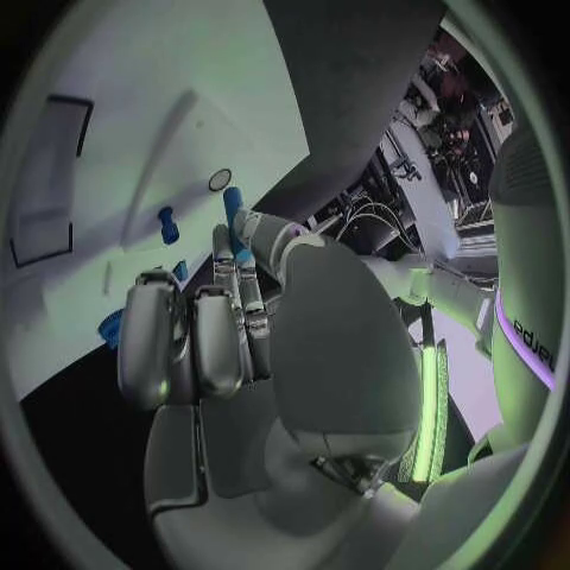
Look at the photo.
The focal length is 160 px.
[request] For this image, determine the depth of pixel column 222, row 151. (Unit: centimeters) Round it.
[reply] Close to 10 cm.
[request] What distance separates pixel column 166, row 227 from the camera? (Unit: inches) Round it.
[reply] Estimated at 4 in.
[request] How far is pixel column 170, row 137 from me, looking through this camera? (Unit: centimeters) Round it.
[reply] Close to 6 cm.
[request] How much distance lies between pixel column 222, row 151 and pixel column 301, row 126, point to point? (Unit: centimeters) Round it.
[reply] I'd say 8 cm.
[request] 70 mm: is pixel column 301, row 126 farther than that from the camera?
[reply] Yes.
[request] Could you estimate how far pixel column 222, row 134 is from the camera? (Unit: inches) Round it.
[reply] It's roughly 3 in from the lens.
